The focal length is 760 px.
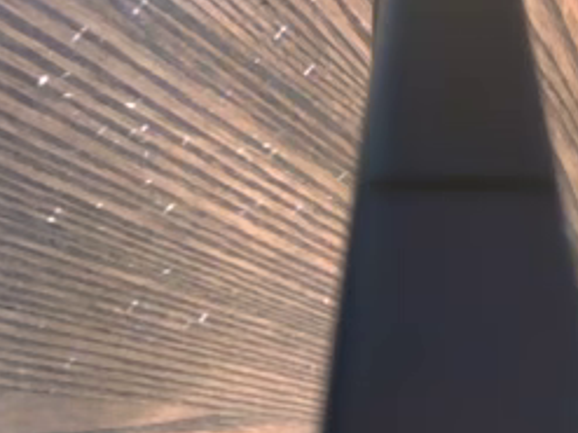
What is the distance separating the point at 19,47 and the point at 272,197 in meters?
0.069

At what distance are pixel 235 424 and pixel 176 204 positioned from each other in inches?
3.62

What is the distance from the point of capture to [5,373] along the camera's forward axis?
178mm

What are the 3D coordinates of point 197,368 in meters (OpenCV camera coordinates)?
(-0.024, 0.042, 0.214)

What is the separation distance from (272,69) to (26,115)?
0.050m

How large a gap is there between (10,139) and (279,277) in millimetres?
84

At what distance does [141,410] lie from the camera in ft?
0.693

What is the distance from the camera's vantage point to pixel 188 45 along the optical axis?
0.157 meters

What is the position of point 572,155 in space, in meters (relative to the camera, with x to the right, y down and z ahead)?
(0.102, -0.023, 0.265)

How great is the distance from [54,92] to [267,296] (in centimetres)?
8.6

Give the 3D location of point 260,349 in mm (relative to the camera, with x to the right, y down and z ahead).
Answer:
(-8, 39, 225)

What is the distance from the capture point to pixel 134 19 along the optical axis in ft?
0.485

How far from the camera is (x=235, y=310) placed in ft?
0.687

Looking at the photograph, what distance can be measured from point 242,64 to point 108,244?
0.048 m

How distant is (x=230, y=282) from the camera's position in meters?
0.201

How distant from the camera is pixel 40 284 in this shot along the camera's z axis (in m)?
0.169

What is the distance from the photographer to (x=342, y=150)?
197 millimetres

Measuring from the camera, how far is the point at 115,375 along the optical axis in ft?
0.648
